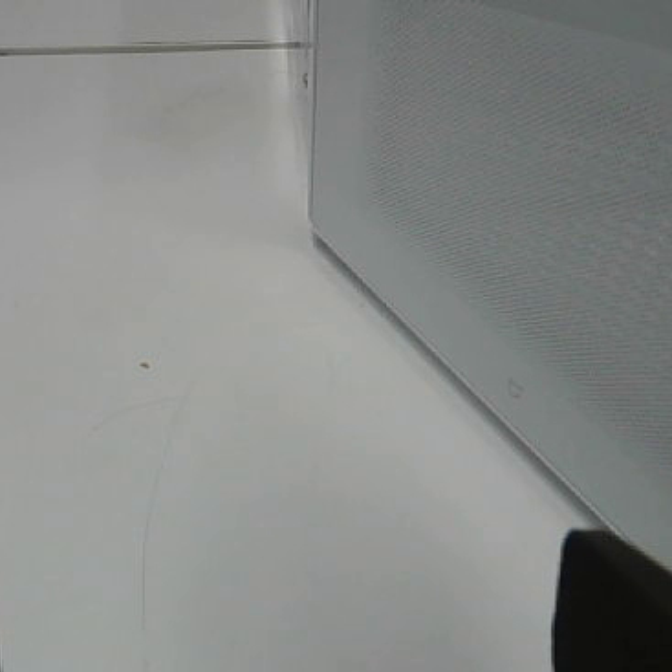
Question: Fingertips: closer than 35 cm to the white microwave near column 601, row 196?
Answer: yep

